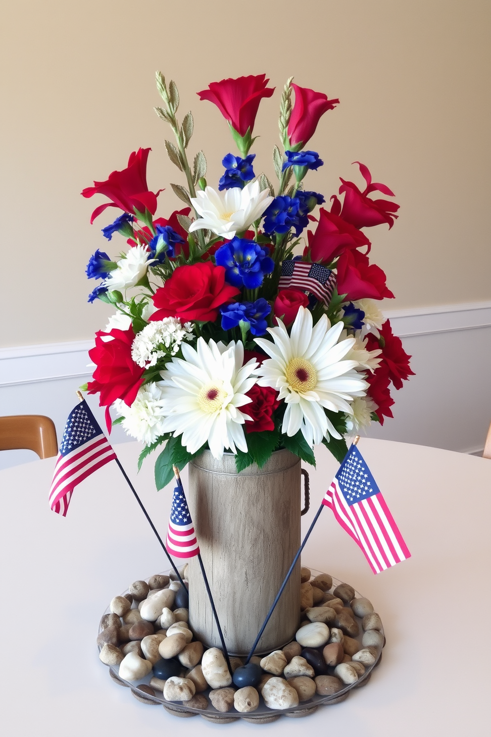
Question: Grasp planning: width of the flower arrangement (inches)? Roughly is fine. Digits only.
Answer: 10

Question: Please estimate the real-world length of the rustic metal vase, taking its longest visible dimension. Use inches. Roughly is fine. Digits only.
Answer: 7

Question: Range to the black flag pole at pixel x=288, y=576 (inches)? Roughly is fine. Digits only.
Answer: 35

